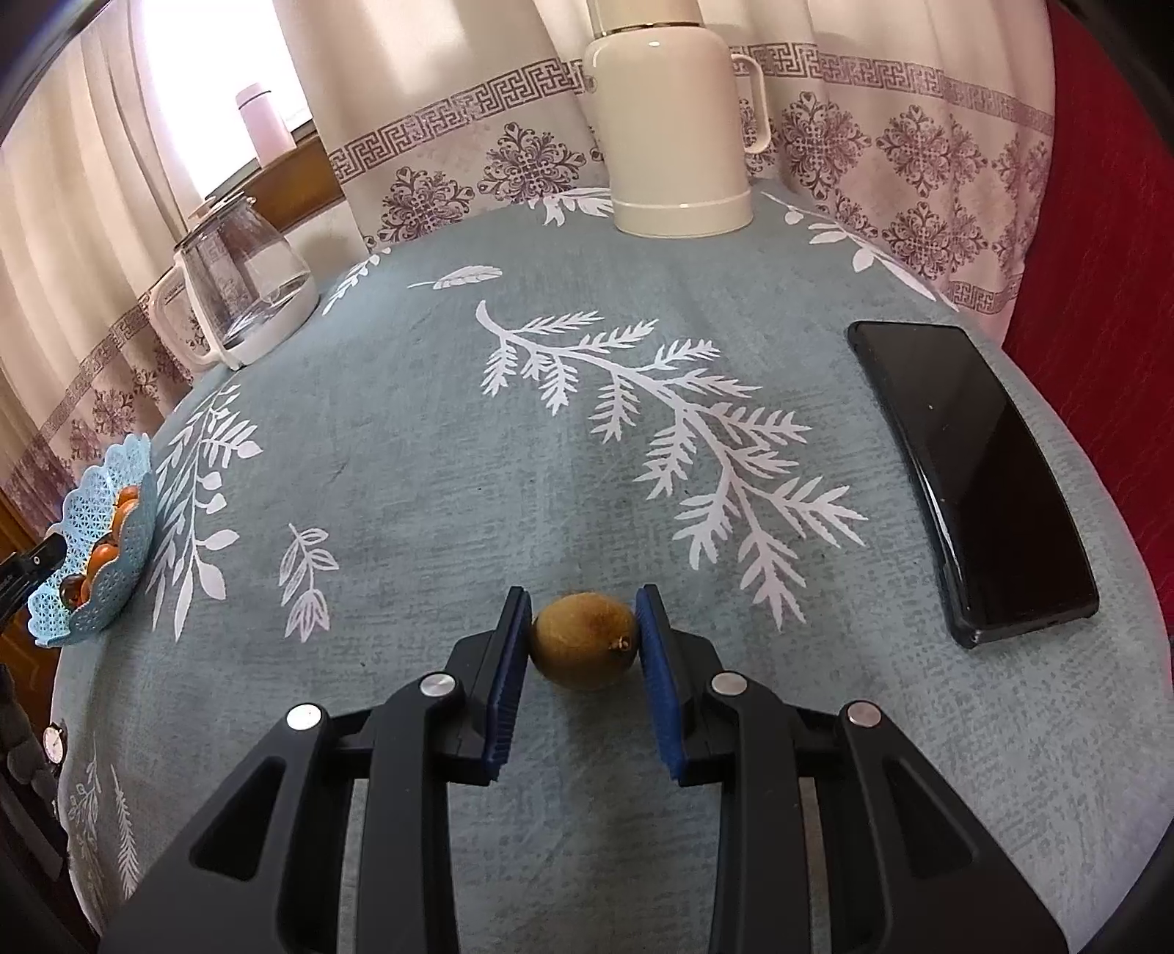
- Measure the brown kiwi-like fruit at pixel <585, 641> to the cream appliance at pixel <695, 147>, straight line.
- Around 341 millimeters
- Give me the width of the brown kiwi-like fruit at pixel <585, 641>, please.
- Around 26 millimeters
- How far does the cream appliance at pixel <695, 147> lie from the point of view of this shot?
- Around 262 millimeters
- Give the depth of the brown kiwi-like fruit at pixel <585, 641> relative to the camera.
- Around 104 millimeters
